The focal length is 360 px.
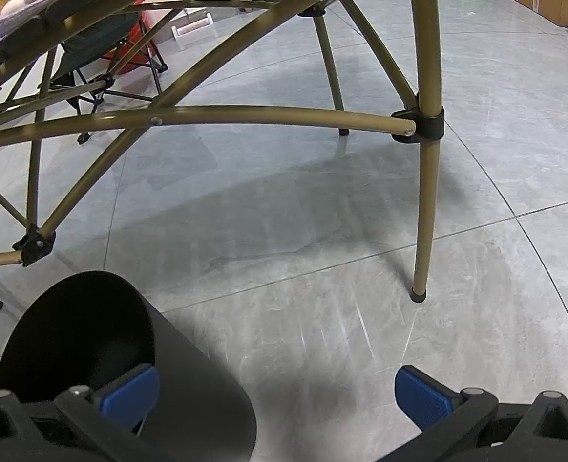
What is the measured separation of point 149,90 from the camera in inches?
47.71

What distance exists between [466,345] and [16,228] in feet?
3.977

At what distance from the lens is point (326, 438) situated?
413mm

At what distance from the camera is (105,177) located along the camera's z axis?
3.018ft

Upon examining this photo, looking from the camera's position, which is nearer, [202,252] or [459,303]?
[459,303]

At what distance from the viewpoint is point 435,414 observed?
3.51 inches

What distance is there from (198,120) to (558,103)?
3.180ft

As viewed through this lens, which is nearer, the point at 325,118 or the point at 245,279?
the point at 325,118

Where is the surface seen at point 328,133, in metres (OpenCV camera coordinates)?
(0.098, -0.220, 0.790)

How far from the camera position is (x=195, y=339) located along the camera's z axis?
550 mm

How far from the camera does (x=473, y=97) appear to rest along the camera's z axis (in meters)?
0.786

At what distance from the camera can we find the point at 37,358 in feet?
1.037

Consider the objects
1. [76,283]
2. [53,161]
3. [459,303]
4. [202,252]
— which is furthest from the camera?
[53,161]

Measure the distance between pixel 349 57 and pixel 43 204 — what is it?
1.038 metres

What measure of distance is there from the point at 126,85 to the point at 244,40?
4.474 ft

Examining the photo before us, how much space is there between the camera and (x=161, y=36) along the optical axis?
5.113 feet

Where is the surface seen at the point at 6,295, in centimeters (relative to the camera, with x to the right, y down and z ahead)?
(-74.4, 14.1, 75.3)

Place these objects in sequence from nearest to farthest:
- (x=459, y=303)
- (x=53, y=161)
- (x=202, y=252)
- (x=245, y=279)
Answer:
1. (x=459, y=303)
2. (x=245, y=279)
3. (x=202, y=252)
4. (x=53, y=161)

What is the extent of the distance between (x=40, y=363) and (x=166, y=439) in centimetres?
20.4

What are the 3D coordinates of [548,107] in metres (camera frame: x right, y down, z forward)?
(0.678, -0.348, 0.720)

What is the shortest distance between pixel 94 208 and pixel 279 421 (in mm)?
709

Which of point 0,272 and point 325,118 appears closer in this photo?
point 325,118

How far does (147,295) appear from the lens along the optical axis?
62.8cm
